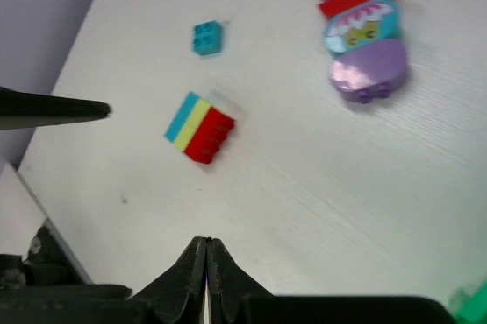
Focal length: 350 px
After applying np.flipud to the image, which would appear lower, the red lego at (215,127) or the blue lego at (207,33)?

The blue lego

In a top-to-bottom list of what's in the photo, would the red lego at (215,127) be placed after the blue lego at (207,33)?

Yes

